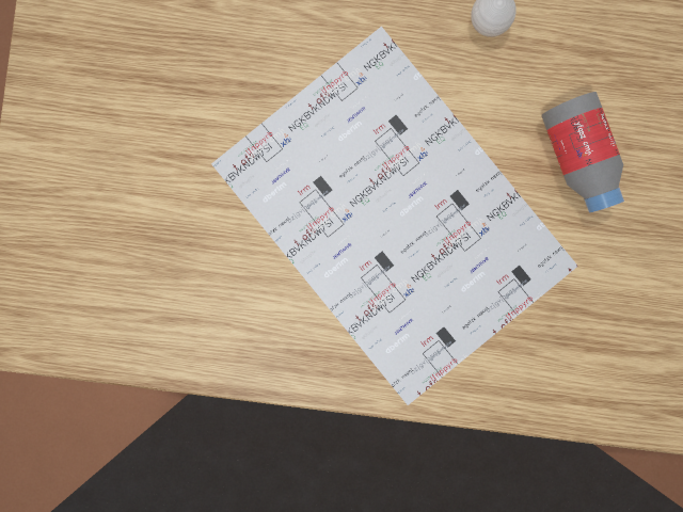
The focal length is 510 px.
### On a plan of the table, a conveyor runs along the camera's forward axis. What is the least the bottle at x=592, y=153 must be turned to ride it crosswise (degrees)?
70

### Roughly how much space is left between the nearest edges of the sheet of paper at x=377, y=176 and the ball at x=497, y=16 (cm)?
6.3

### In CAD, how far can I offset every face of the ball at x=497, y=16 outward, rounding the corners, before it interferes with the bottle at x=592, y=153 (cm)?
8.4

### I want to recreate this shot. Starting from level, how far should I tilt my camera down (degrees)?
89

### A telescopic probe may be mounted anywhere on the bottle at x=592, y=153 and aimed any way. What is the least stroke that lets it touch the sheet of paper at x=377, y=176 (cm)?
3.7

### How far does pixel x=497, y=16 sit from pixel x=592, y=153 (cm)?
14.7

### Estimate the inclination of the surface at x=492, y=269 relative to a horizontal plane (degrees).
0

